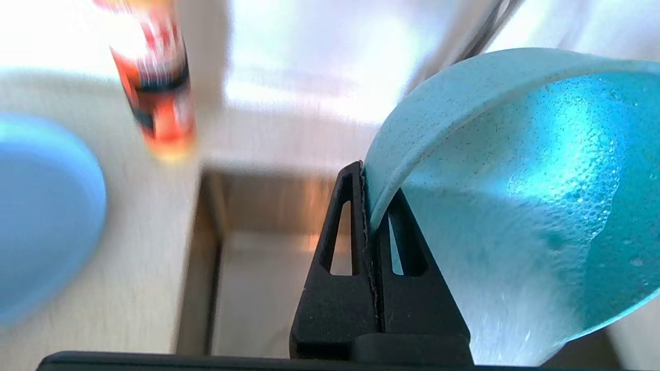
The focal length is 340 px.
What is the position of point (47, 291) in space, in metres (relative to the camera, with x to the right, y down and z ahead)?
(-0.240, 0.088, 0.282)

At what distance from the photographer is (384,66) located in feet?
1.384

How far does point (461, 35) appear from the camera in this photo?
401mm

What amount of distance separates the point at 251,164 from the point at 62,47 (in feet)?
0.797

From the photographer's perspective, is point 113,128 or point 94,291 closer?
point 94,291

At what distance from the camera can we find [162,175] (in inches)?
14.11

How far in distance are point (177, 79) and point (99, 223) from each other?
15.5 centimetres

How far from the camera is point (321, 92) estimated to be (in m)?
0.441

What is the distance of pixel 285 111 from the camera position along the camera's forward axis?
0.441 metres

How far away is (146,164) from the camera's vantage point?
0.361 metres

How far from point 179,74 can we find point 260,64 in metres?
0.141

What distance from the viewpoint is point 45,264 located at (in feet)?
0.956

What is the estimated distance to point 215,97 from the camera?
0.426 metres

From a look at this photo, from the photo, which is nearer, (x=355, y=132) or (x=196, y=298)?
(x=196, y=298)

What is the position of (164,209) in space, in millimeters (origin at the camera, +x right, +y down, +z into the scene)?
(-170, 21, 342)

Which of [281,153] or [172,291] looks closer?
[172,291]

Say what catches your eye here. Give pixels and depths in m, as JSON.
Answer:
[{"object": "blue plate", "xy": [41, 217], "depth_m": 0.309}]

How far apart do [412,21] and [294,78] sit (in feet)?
0.504
